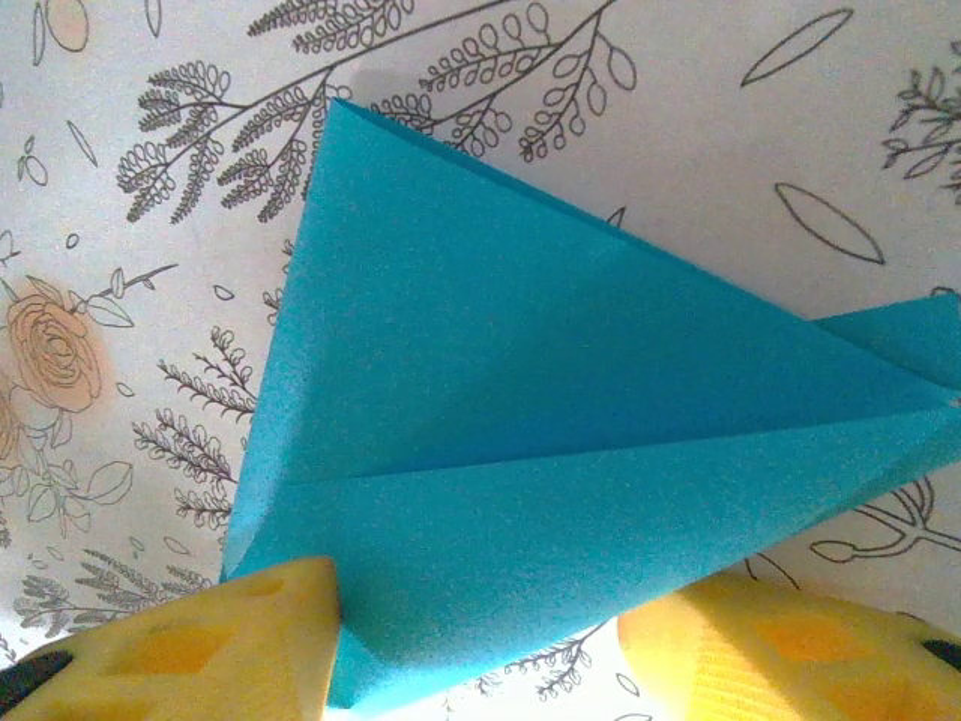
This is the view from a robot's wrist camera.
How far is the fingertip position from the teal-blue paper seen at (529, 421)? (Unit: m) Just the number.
0.03
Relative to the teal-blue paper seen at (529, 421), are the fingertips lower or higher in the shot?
lower
